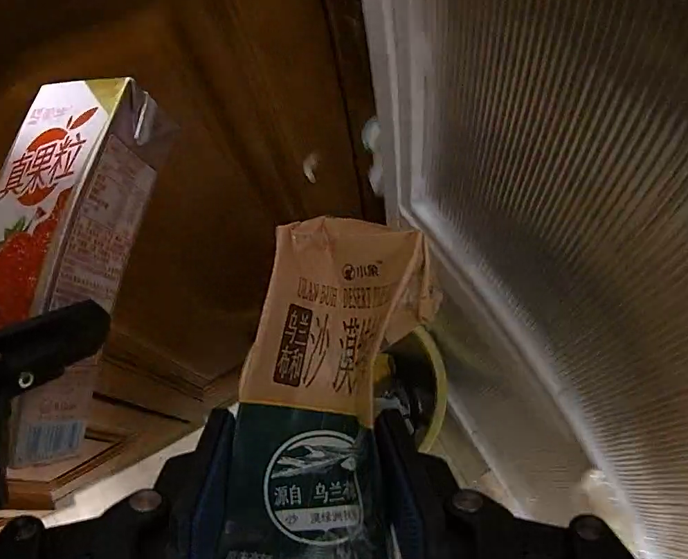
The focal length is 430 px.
(1) What is the Euclidean distance between the pale ribbed panel at <614, 193> and the crumpled tan milk carton at <331, 332> (centimetres)? Just the number.
Solution: 12.1
(2) Which would the camera see as farther away: the pale ribbed panel at <614, 193> or the yellow-rimmed bin at <432, 379>?
Solution: yellow-rimmed bin
(3) what depth is the crumpled tan milk carton at <331, 332> at
(in centimetres) Just the number.
Solution: 11.1
(4) Can you tell me whether point <476, 345> or point <320, 546> is closer to the camera?
Solution: point <320, 546>
(5) Tell me which of point <590, 278> and point <81, 289> is more distant from the lens.
Solution: point <590, 278>
(6) Give the depth of point <181, 524> relative to the camera. (in centimetres) Just the number.
Solution: 6.6
(7) Point <511, 59> — depth (centimetres)? Just the number.
Solution: 14.5
(8) What's the z-distance of point <536, 511> from the camera (centimetres)? Just the number.
Solution: 41.5
